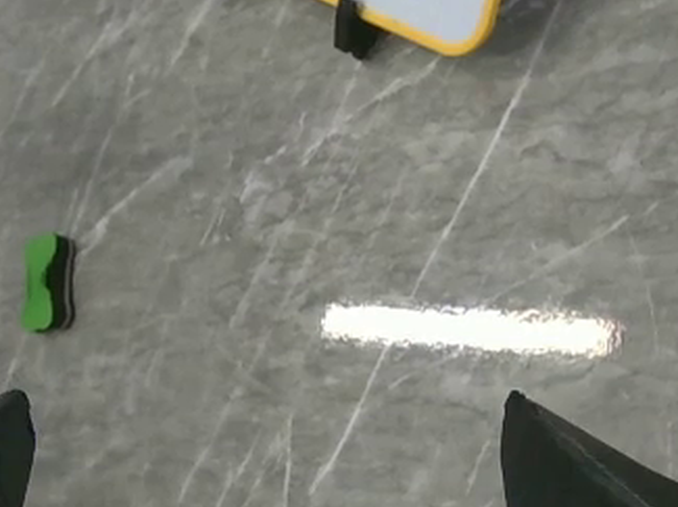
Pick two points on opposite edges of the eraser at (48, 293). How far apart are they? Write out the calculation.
Real span ≈ 7.3 cm
Edge pixels: (47, 333), (50, 235)
Span in the image = √((50 - 47)² + (333 - 235)²) = 98 px
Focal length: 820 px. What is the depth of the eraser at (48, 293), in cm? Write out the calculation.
Distance from the camera = focal length · real span / span in the image = 820 · 7.3 / 98 = 61.1 cm
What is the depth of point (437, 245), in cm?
45.5
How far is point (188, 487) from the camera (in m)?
0.519
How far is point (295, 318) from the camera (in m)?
0.498
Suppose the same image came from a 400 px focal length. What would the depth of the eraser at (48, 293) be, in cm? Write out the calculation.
Distance from the camera = focal length · real span / span in the image = 400 · 7.3 / 98 = 29.8 cm
